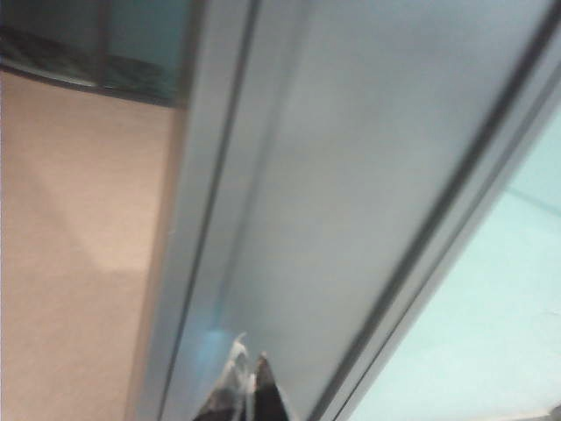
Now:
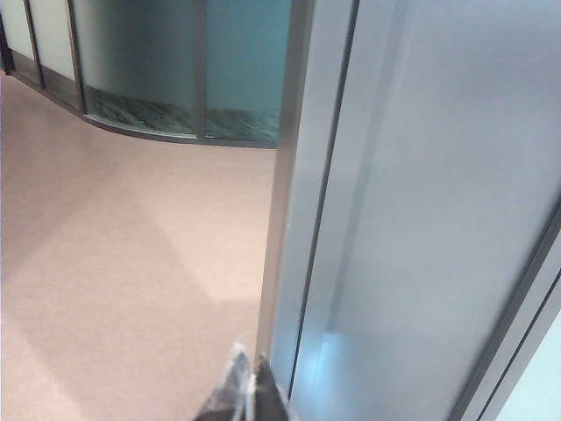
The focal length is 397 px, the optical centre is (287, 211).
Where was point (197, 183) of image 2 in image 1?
[92, 138]
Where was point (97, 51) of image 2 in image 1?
out of view
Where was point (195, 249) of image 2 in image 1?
[84, 212]
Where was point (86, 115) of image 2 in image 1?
out of view
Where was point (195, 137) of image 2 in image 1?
[93, 85]
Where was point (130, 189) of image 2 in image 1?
[8, 137]
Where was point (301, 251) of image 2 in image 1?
[185, 257]
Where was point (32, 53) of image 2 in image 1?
out of view
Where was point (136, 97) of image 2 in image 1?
[23, 30]
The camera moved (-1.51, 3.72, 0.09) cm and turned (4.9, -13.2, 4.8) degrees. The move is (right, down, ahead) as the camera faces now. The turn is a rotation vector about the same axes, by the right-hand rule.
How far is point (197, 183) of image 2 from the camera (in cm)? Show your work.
Same point in image 1: (92, 138)
Lens distortion: small
Corrected for the turn = (92, 138) rotated by (-4.9, 13.2, -4.8) degrees = (193, 189)
Disparity in y = 189 - 183 = 6 px, too small to triangulate
Depth: about 235.3 cm
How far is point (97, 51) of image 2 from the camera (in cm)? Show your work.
Same point in image 1: out of view, so can't triangulate
Depth: about 273.2 cm
